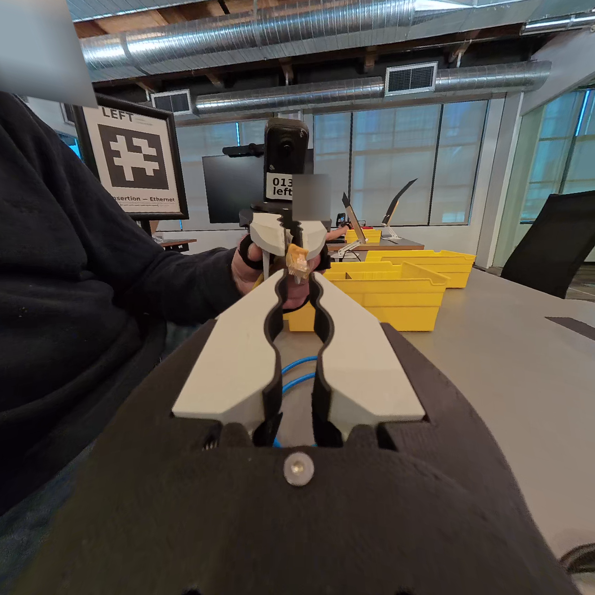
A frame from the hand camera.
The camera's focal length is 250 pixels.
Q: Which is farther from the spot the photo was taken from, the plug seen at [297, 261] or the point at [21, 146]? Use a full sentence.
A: When the plug seen at [297, 261] and the point at [21, 146] are compared by camera distance, the farther is the point at [21, 146].
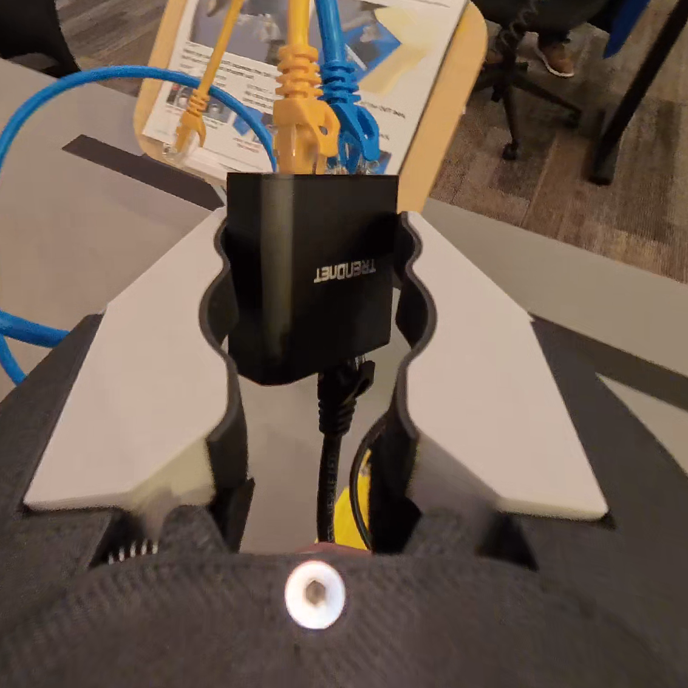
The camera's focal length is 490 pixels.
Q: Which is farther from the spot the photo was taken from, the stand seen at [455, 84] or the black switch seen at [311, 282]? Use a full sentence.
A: When the stand seen at [455, 84] and the black switch seen at [311, 282] are compared by camera distance, the farther is the stand.
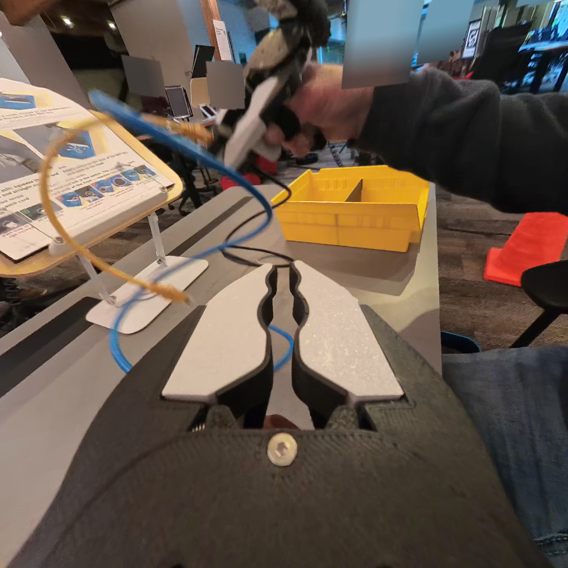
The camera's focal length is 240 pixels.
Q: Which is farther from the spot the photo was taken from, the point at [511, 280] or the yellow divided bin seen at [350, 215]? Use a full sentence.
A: When the point at [511, 280] and the yellow divided bin seen at [350, 215] are compared by camera distance, the farther is the point at [511, 280].
